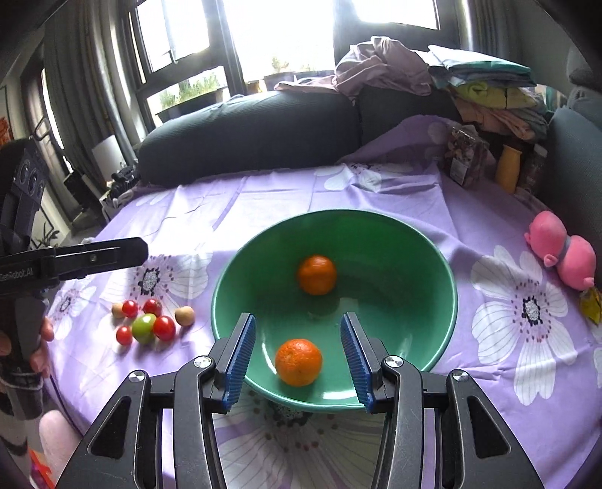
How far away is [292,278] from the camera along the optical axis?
0.891 feet

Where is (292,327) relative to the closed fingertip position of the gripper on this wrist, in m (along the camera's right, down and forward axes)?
(-0.008, 0.037, 0.108)

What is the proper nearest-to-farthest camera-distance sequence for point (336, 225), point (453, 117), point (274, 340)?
point (274, 340) → point (336, 225) → point (453, 117)

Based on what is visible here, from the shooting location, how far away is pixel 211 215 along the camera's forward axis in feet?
1.403

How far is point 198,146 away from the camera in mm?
584

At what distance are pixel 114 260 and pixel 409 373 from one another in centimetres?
16.3

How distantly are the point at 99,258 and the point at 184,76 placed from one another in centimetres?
142.9

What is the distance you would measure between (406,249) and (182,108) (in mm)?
1510

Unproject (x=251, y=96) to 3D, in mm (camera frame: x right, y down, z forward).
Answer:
(-148, -498, 579)

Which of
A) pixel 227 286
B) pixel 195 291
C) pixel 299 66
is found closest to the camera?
pixel 227 286

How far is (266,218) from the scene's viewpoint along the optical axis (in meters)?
0.398

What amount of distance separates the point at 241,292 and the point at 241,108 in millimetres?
563

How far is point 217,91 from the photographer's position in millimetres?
1020

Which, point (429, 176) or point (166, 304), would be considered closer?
point (166, 304)

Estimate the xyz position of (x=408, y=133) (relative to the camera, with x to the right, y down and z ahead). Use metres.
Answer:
(0.253, -0.289, 0.440)

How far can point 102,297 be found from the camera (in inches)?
11.08

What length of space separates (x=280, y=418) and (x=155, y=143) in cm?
83.5

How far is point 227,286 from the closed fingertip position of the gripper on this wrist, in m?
0.102

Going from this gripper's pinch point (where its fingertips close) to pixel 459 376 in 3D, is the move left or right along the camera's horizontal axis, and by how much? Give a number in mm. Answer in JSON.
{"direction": "right", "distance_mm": 58}

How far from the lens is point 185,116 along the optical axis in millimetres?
628

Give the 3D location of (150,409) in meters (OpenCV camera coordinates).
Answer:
(-0.051, 0.052, 0.055)

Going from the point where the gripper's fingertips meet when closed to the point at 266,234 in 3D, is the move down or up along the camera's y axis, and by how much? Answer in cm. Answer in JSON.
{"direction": "up", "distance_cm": 6.2}

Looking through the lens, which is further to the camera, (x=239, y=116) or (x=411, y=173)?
(x=239, y=116)

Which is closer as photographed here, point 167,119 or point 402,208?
point 402,208

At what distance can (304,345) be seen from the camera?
0.617ft

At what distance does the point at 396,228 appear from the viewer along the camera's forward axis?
0.729 ft

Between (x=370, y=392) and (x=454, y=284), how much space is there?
130 mm
